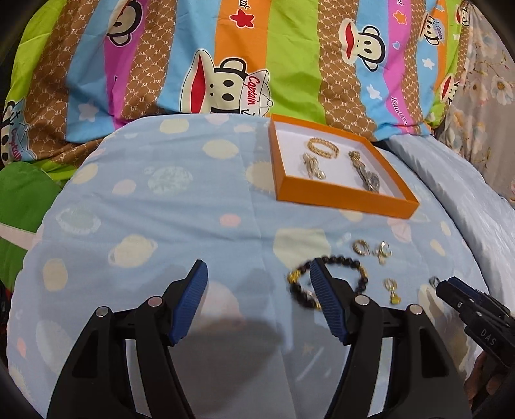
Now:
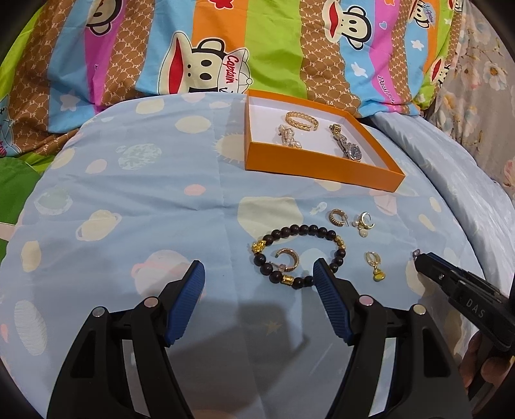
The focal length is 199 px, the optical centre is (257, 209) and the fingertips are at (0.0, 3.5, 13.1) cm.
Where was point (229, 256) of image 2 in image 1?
[267, 286]
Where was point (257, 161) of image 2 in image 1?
[288, 192]
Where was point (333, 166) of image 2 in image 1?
[356, 197]
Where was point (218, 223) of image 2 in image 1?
[255, 254]
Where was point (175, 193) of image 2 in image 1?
[210, 222]
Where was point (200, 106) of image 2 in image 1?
[225, 130]
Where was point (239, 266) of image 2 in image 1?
[277, 295]
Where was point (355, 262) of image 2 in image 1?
[375, 288]
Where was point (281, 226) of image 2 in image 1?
[313, 257]
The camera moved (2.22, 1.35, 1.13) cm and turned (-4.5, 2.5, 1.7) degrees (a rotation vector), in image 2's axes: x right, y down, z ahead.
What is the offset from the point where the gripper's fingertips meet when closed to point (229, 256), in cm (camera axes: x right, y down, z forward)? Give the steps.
Same point in image 1: (267, 286)
Lens distortion: small
With the camera's turn undone = (267, 286) rotated by (4.5, -2.5, -1.7) degrees = (260, 268)
Parallax in x = 260 − 229 = 31 px
Pixels from centre = 260 − 257 = 3 px
Depth = (focal length × move right − pixels from centre × move ahead) ÷ parallax = (199 × 2.22 − 3 × 1.13) ÷ 31 = (441.78 − 3.39) ÷ 31 = 438.39 ÷ 31 = 14.1 cm
Right of the camera = (x − centre x) × depth ÷ focal length = (229 − 257) × 14.1 ÷ 199 = -2.0 cm
Down from the camera = (y − centre y) × depth ÷ focal length = (256 − 209) × 14.1 ÷ 199 = 3.3 cm
From the fingertips = (right, down, depth) − fingertips = (-2.0, 3.3, 14.1) − (0.0, 3.5, 13.1) = (-2.0, -0.2, 1.0) cm
Is that point where the fingertips would close? maybe
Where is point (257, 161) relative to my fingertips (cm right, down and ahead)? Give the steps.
Same point in image 1: (288, 192)
Lens distortion: small
With the camera's turn undone = (288, 192) rotated by (4.5, -2.5, -1.7) degrees = (279, 175)
Parallax in x = 279 − 257 = 22 px
Pixels from centre = 279 − 257 = 22 px
Depth = (focal length × move right − pixels from centre × move ahead) ÷ parallax = (199 × 2.22 − 22 × 1.13) ÷ 22 = (441.78 − 24.86) ÷ 22 = 416.92 ÷ 22 = 19.0 cm
Right of the camera = (x − centre x) × depth ÷ focal length = (257 − 257) × 19.0 ÷ 199 = 0.0 cm
Down from the camera = (y − centre y) × depth ÷ focal length = (161 − 209) × 19.0 ÷ 199 = -4.6 cm
From the fingertips = (right, down, depth) − fingertips = (0.0, -4.6, 19.0) − (0.0, 3.5, 13.1) = (0.0, -8.1, 5.9) cm
Is that point where the fingertips would close? no
